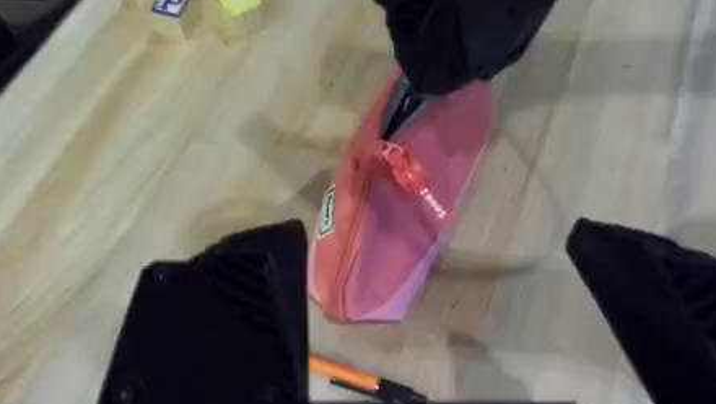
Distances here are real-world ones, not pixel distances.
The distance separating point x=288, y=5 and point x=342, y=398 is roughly 36.1 centimeters.
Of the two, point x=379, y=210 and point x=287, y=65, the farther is point x=287, y=65.
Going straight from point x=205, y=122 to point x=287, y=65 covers 9.1 centimeters.
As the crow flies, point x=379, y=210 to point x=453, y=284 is 10.7 centimeters.
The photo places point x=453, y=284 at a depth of 44.3 centimeters.
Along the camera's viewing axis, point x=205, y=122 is 49.9 centimeters out.
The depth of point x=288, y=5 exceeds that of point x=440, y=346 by 13.9 centimeters.
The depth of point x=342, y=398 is 40.5 centimeters.
